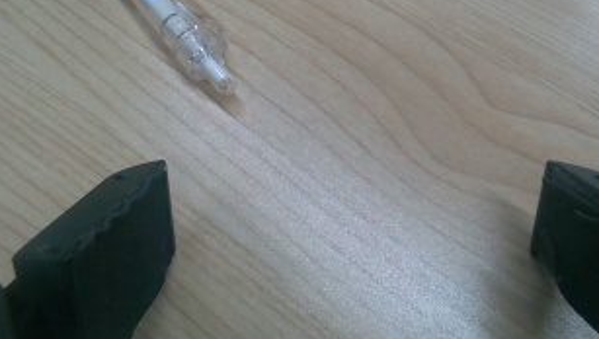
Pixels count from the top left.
**What's the depth of point 106,240 in this frame?
(A) 3.9 cm (B) 11.4 cm (C) 6.6 cm**
C

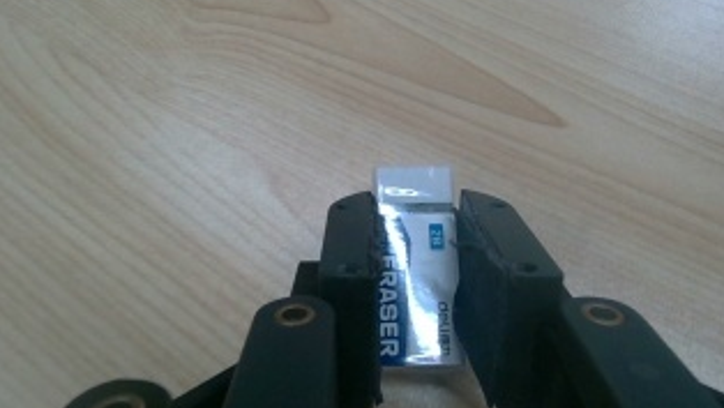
**What's the depth of point 169,5 in this frame?
(A) 15.4 cm (B) 31.8 cm**
A

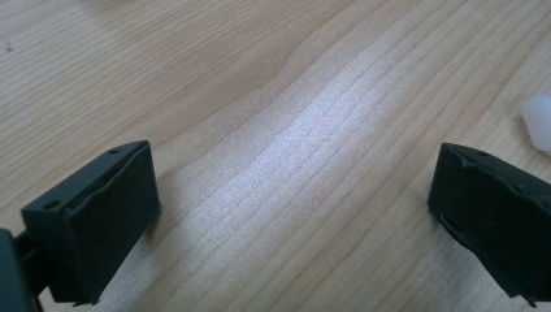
**What's the depth of point 402,167 in this frame?
(A) 35.2 cm (B) 10.3 cm (C) 19.0 cm**
B

